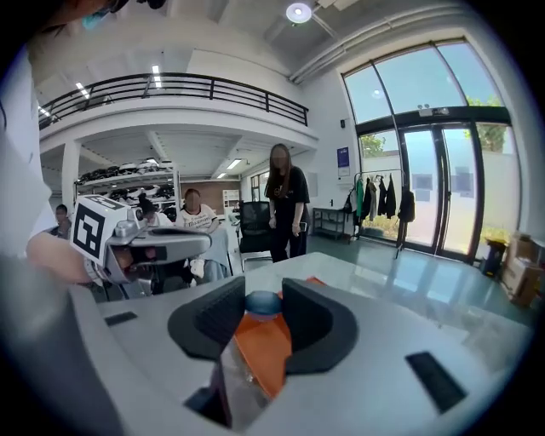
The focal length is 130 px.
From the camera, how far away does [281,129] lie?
2482 millimetres

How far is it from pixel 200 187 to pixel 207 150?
2.431 m

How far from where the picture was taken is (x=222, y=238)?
1.423m

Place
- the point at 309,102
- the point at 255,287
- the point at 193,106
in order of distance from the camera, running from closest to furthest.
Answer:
the point at 255,287 < the point at 193,106 < the point at 309,102

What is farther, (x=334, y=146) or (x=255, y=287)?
(x=334, y=146)

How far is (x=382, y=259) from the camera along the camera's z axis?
1671 mm

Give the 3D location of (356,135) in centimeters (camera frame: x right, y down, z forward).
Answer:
(205.2, -185.0, 228.3)

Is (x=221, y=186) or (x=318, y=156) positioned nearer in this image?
(x=318, y=156)

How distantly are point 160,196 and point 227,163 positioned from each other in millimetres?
2865

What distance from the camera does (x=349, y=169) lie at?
8.051ft

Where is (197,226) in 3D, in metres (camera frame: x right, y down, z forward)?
(-0.774, 0.103, 1.363)

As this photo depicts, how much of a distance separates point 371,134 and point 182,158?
205.34 inches

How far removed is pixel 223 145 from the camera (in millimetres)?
3112

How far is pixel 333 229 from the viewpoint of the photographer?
2.923 meters

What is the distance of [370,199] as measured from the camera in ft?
6.775

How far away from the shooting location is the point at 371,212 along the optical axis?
6.702 feet

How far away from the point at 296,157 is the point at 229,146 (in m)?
2.035
